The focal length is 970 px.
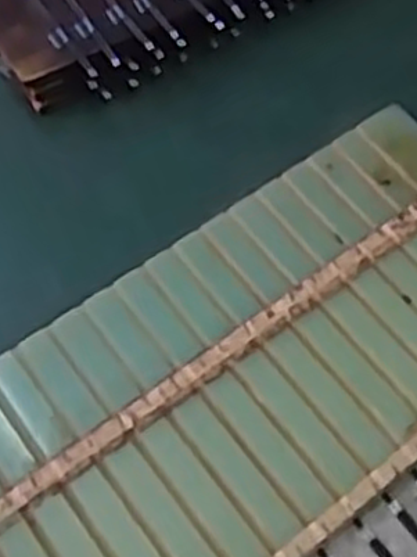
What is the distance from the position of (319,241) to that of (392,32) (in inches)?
3.88

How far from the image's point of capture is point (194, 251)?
0.325 metres

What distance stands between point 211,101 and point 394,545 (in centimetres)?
16.4

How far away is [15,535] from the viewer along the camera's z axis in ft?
0.900

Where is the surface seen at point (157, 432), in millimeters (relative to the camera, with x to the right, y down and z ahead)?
(-15, 44, 289)

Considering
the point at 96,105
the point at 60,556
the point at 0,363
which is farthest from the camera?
the point at 96,105

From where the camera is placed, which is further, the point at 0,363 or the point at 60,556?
the point at 0,363

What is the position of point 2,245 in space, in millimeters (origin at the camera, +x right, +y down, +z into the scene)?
(-69, -11, 325)

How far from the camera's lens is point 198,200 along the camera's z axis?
33.2 centimetres

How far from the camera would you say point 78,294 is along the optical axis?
315 millimetres

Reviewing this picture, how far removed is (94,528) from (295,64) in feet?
0.600

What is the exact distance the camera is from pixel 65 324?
30.9cm

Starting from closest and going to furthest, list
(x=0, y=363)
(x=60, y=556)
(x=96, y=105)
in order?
(x=60, y=556), (x=0, y=363), (x=96, y=105)

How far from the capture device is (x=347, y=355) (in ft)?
0.996

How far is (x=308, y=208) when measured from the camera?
0.335 m

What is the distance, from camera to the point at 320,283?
1.031 feet

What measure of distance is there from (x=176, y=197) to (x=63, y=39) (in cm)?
7.4

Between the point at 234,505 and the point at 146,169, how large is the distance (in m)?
0.120

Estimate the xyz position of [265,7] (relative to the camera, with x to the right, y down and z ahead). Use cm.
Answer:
(2.2, -10.6, 36.7)

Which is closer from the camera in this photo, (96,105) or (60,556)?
(60,556)

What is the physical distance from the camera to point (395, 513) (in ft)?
0.942

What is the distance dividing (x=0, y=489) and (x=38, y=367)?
0.126 ft
